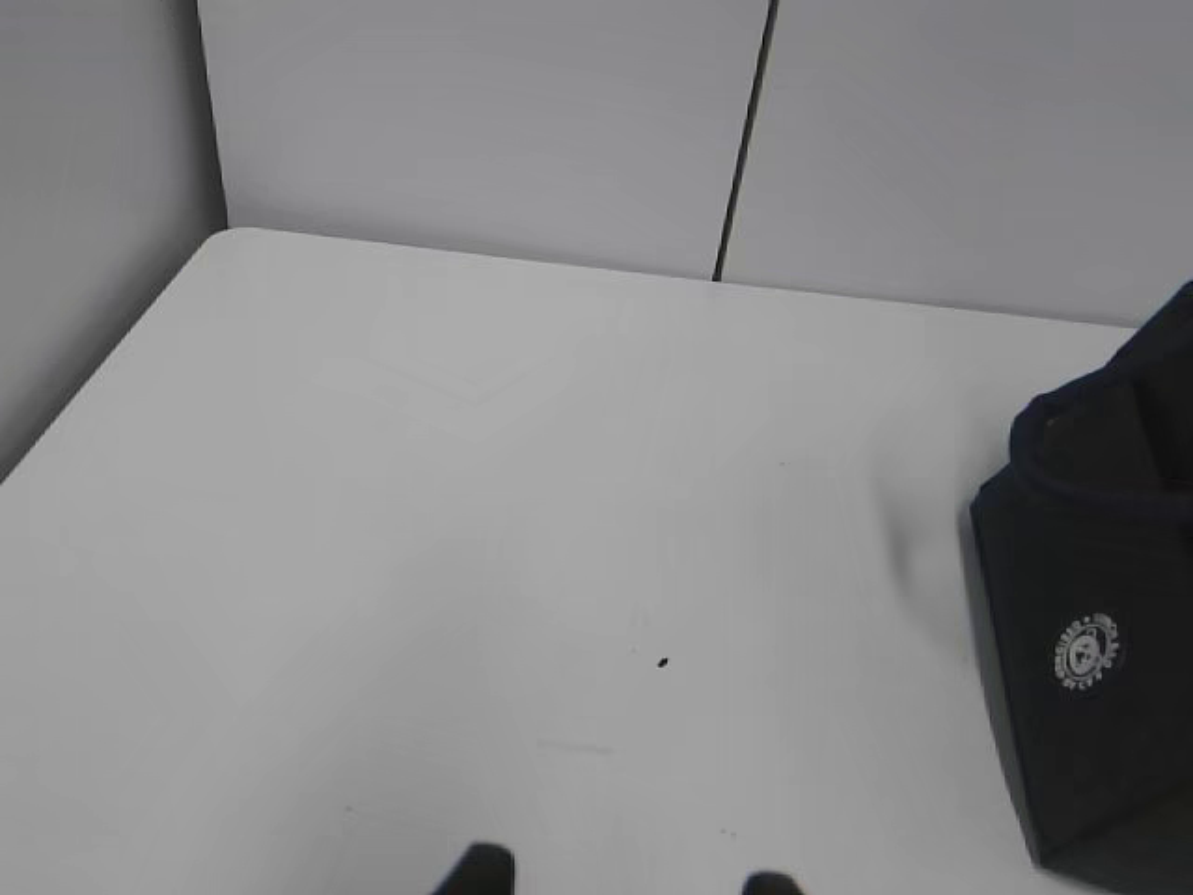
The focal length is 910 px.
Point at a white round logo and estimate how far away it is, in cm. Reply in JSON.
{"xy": [1082, 649], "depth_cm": 33.6}
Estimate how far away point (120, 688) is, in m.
0.339
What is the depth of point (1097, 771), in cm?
31.2
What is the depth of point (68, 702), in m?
0.333
